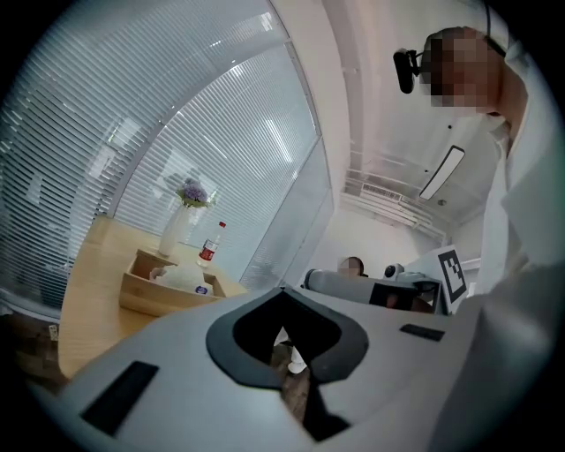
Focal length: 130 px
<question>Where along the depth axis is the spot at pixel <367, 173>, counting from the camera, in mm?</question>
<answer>It's 2735 millimeters away.</answer>
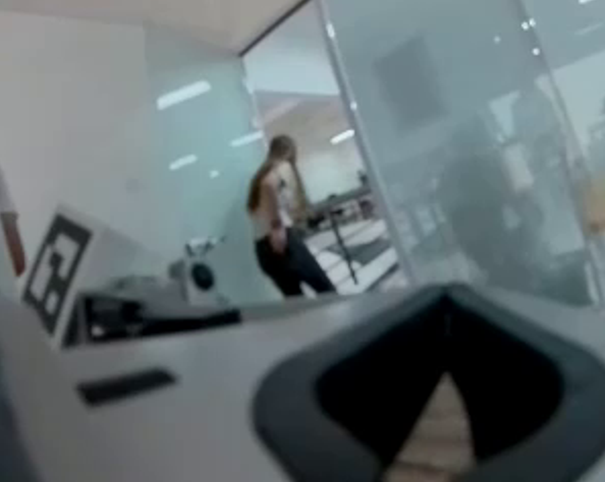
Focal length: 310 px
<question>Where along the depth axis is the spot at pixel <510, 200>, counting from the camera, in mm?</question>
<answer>It's 1199 millimeters away.</answer>
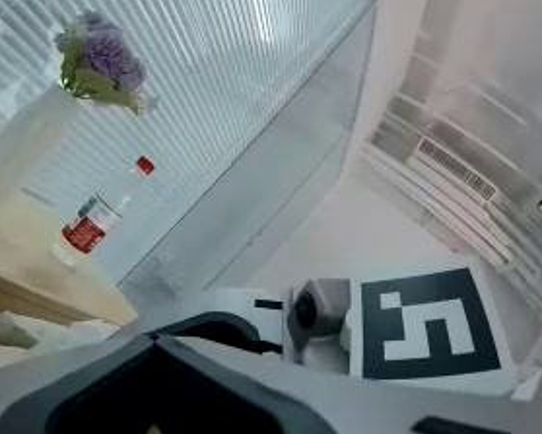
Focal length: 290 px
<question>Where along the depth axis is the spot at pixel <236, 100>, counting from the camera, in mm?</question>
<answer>It's 937 millimeters away.</answer>
